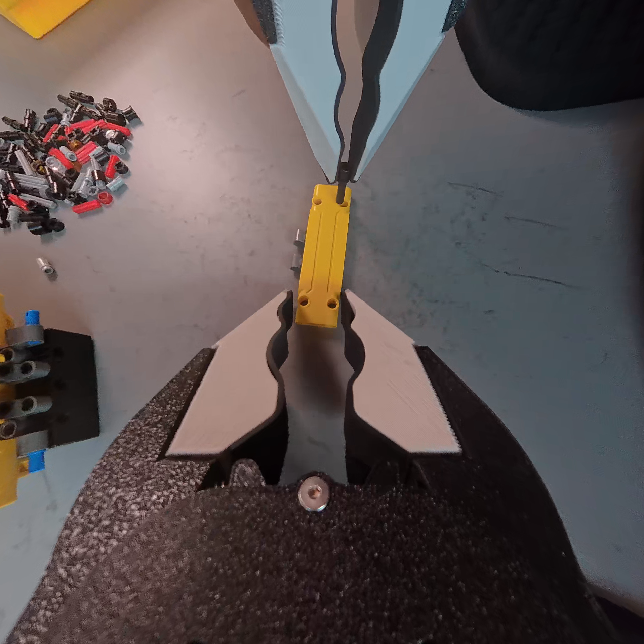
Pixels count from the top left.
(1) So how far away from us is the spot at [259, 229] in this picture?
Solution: 17.1 cm
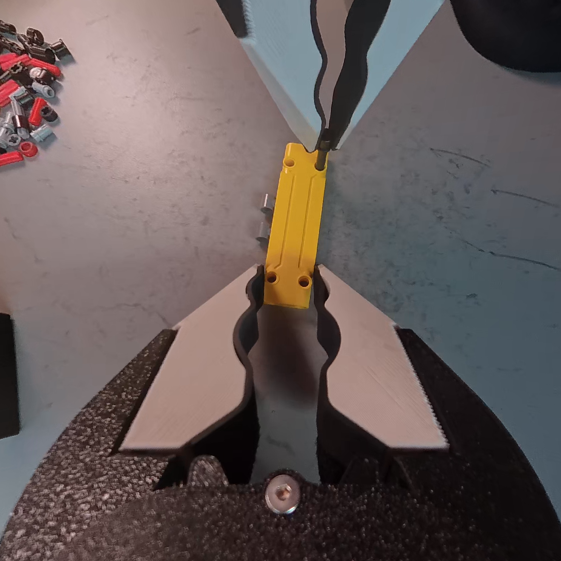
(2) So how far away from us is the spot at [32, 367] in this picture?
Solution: 14.6 cm
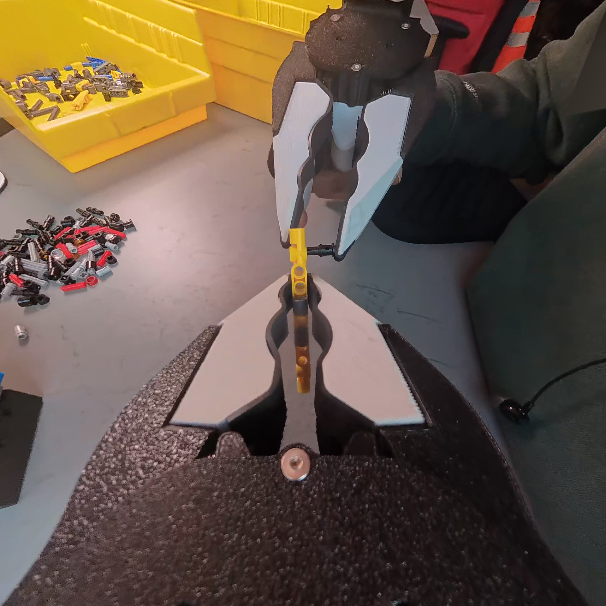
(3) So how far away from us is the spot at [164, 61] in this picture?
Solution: 34.2 cm
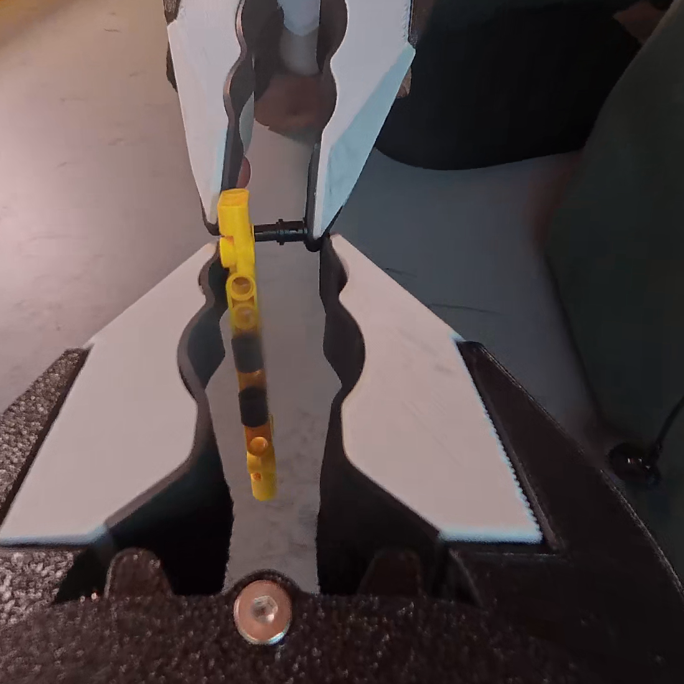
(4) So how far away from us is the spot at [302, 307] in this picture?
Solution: 22.0 cm
